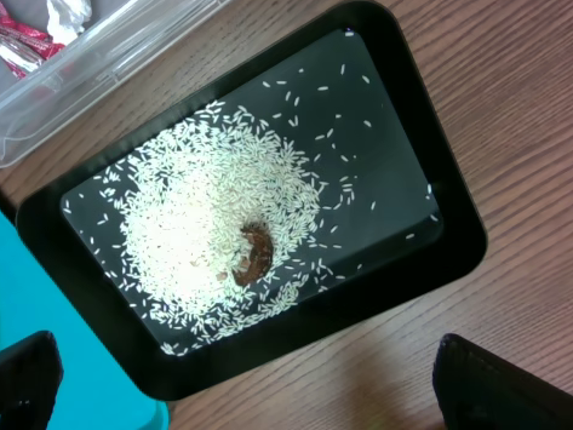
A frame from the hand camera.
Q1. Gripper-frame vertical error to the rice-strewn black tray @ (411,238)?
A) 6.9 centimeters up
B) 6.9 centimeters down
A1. B) 6.9 centimeters down

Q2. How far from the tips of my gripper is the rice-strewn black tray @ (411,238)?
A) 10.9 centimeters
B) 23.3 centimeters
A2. B) 23.3 centimeters

